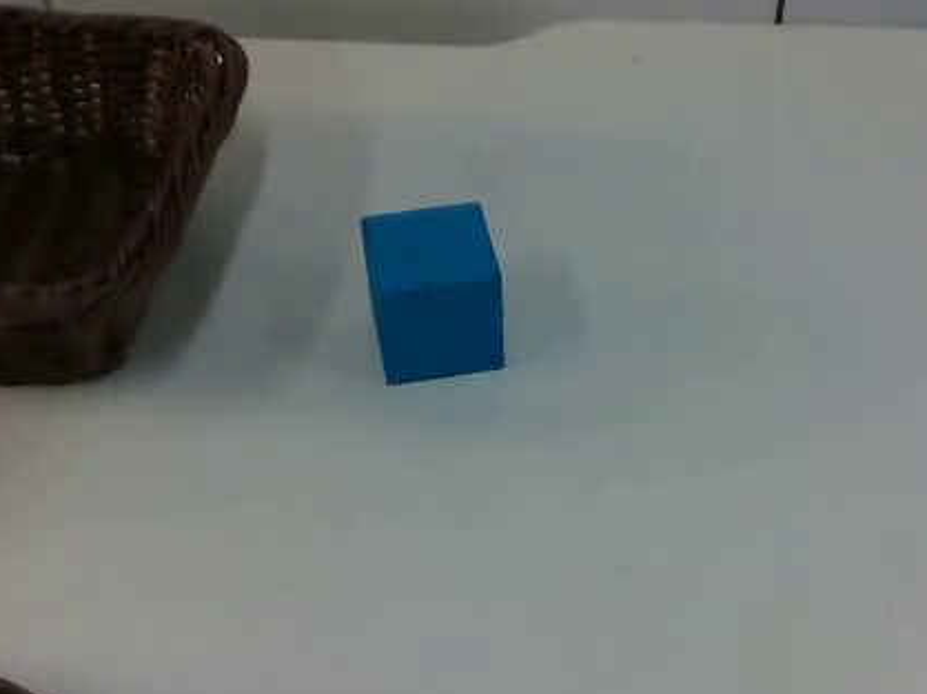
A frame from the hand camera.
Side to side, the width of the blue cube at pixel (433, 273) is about 49 mm.
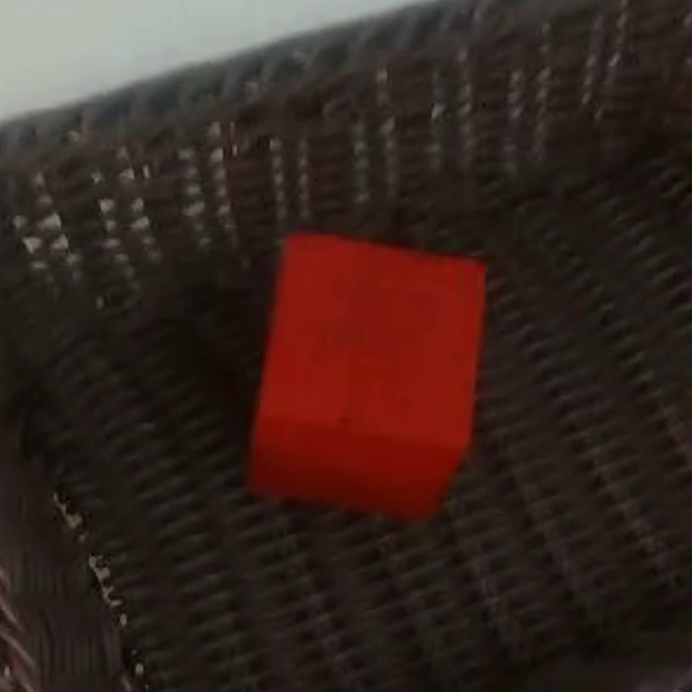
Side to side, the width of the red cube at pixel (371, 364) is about 49 mm.
